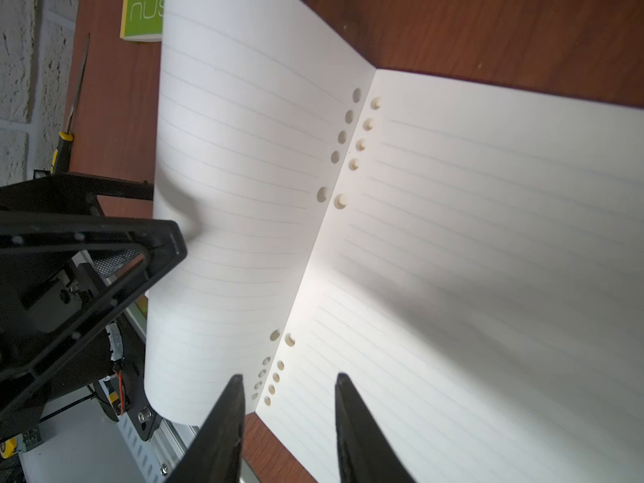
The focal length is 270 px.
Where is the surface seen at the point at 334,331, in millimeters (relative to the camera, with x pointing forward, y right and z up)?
(152, 6, -47)

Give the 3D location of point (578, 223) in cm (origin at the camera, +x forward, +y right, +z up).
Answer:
(10.6, 9.1, 0.6)

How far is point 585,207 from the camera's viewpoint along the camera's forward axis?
10.5cm

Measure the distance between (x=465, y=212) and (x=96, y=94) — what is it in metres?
0.37

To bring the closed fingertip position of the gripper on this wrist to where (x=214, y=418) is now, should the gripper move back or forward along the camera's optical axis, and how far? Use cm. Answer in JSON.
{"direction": "back", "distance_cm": 2.4}

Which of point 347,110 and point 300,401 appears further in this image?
point 300,401

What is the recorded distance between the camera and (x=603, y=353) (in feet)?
0.34

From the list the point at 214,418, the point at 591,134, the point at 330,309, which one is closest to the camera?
the point at 214,418

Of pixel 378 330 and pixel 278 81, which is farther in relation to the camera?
pixel 378 330

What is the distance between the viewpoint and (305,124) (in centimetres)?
11.9

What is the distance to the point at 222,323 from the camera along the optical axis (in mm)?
141

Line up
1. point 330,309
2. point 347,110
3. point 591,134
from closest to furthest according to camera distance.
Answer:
point 591,134 → point 347,110 → point 330,309

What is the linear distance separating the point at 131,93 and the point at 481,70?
11.14 inches

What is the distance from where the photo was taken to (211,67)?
0.10 metres

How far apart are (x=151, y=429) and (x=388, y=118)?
0.31 metres

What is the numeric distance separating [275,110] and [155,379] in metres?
0.16

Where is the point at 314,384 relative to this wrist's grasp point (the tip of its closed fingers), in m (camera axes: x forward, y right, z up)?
(0.065, 0.003, -0.029)

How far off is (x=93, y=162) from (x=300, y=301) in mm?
301

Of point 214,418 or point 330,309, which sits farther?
point 330,309

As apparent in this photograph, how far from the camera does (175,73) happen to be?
10.0 centimetres

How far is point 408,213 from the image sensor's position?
0.13 meters

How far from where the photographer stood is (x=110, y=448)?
0.29 metres

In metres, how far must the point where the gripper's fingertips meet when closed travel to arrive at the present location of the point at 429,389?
0.07

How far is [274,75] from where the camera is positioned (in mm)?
104

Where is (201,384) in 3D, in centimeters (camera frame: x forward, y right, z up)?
(15.4, -7.1, -7.9)

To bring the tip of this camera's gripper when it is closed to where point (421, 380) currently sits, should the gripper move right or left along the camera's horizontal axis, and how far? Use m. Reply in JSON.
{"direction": "right", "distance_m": 0.055}
